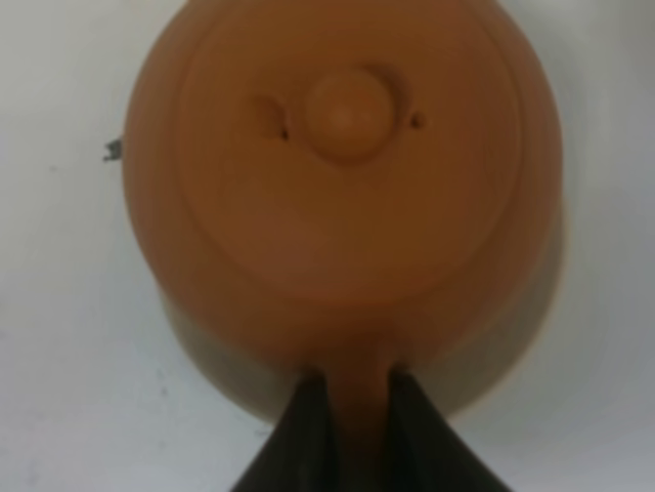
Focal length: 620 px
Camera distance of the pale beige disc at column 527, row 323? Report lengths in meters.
0.166 m.
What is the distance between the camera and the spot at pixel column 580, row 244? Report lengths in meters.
0.169 m.
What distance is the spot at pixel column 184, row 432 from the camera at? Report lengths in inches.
6.9 in.
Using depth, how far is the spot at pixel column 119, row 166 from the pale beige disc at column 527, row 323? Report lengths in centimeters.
12.2 cm.
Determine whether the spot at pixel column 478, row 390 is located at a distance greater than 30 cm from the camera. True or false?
False.
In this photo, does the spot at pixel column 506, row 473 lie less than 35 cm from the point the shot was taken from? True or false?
True.
